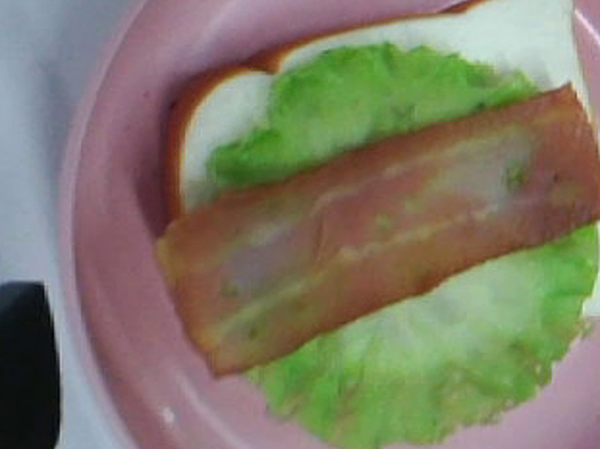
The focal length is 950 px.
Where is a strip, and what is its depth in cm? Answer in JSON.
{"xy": [286, 261], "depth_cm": 24.4}
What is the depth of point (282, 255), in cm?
24.4
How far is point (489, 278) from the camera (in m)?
0.272
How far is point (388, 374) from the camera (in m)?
0.262
